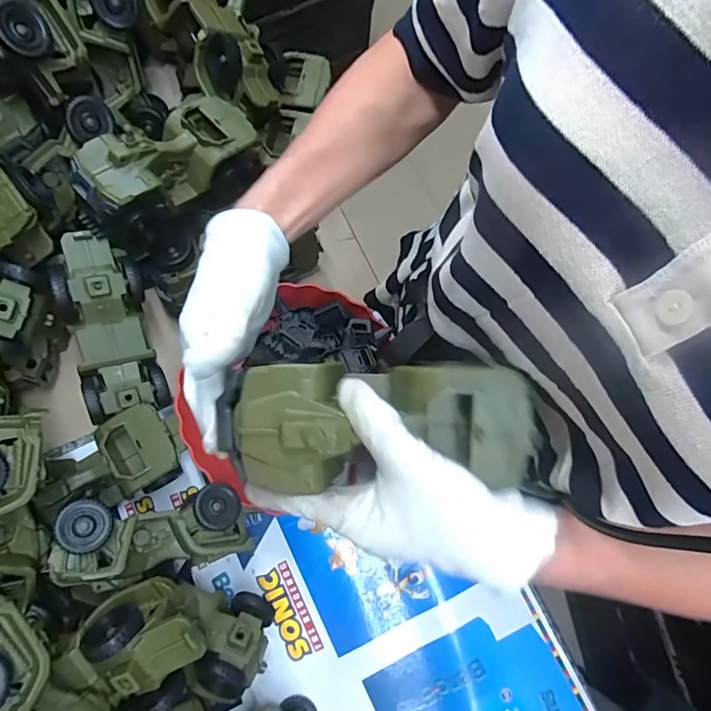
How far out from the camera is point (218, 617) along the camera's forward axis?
1.435ft

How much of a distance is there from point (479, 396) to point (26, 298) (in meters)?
0.408

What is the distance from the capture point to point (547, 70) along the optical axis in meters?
0.198

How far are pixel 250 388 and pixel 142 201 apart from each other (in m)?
0.262

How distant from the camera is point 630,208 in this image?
187mm

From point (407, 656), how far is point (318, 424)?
0.357 m

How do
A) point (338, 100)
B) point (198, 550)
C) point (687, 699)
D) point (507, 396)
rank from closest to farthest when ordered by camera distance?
point (507, 396), point (338, 100), point (198, 550), point (687, 699)

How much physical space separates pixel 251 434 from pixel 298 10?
1180mm

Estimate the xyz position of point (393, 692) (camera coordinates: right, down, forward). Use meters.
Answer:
(0.039, 0.351, 0.470)

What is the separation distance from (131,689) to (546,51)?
0.464 meters

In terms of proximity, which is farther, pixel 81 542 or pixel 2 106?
pixel 2 106

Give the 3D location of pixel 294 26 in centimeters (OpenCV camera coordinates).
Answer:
(-14.5, -75.4, 115.0)

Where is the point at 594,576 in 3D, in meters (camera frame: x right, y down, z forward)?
(0.134, 0.125, 0.264)

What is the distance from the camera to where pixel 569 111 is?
0.628 feet

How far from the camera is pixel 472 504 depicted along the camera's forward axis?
260mm

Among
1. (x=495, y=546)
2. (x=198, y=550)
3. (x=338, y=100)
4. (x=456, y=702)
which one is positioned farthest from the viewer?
(x=456, y=702)

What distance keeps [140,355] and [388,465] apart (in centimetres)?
34.0

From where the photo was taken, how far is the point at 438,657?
0.482 meters

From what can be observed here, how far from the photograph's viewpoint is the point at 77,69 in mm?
465

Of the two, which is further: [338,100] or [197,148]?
[197,148]

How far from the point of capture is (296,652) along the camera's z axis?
18.71 inches

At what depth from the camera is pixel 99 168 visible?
0.438m
